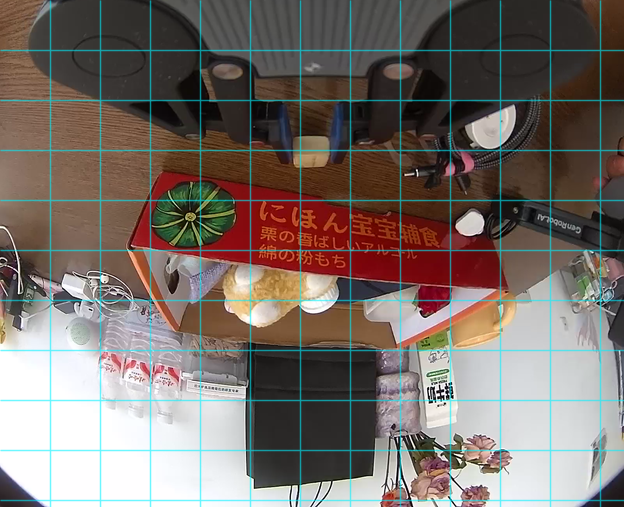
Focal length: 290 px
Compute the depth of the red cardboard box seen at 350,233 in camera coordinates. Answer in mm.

214 mm

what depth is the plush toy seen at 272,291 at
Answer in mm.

219 mm

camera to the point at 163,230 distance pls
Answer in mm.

171 mm

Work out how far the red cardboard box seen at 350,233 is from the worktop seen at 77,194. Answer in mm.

267 mm

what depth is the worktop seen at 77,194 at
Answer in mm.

216 mm

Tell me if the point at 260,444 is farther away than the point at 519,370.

nope

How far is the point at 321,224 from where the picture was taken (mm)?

211 mm

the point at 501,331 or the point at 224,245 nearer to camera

the point at 224,245

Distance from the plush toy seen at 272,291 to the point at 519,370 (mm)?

1139 mm

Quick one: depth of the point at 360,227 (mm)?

220 mm

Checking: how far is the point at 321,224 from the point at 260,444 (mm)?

427 mm

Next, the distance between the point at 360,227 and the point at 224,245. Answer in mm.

102 mm

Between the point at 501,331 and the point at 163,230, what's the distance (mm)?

491 mm

